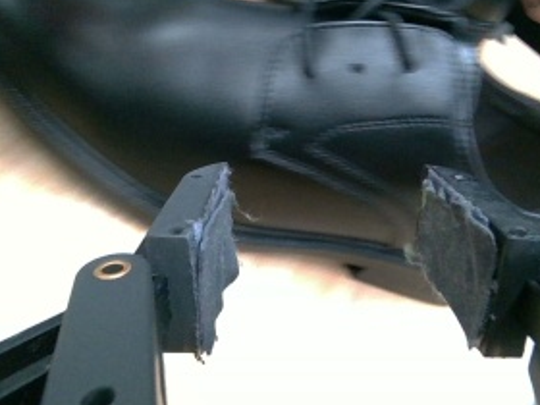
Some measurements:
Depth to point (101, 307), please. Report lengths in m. roughly 0.063m
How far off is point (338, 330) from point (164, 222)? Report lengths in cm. roughly 13.6cm
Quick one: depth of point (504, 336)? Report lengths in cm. roughly 8.0cm
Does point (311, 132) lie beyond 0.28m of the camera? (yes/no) no
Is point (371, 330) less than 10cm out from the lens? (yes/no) no
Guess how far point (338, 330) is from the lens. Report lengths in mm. roughly 192mm
